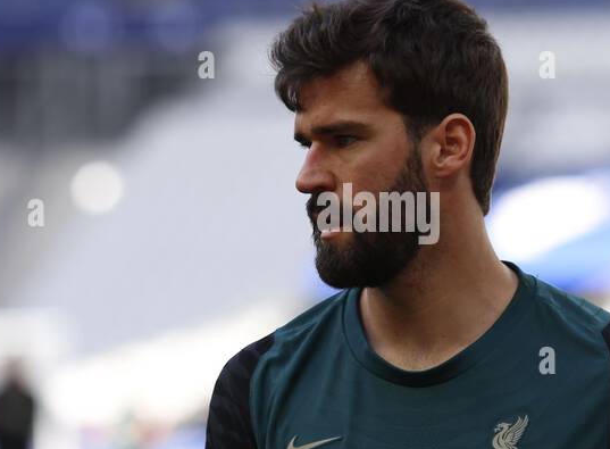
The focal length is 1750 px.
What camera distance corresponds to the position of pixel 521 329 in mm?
2510

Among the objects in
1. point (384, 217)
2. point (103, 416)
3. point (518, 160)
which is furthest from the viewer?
point (518, 160)

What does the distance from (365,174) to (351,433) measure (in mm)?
365

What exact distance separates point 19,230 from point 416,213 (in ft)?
87.4

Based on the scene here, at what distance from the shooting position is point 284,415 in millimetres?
2542

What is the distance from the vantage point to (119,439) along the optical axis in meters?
17.6

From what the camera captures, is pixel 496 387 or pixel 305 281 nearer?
pixel 496 387

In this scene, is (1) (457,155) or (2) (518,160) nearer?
(1) (457,155)

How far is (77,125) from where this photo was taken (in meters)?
29.7

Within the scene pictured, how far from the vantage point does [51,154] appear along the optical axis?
96.8 ft

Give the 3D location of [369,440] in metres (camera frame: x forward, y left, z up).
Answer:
(2.45, -0.09, -0.30)

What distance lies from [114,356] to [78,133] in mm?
4587

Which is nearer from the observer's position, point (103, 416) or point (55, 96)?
point (103, 416)

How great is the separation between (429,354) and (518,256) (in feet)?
77.3

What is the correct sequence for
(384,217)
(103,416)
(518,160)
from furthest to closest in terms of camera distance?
(518,160) → (103,416) → (384,217)

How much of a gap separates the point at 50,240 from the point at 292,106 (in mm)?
26600

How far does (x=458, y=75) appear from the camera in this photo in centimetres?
248

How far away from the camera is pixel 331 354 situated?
258 centimetres

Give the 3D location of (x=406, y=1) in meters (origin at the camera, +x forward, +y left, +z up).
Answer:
(2.48, -0.14, 0.31)

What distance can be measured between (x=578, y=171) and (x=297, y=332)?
971 inches

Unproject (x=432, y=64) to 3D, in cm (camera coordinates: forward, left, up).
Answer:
(246, -18, 22)

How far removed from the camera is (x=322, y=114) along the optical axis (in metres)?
2.47

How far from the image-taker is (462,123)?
8.21 feet
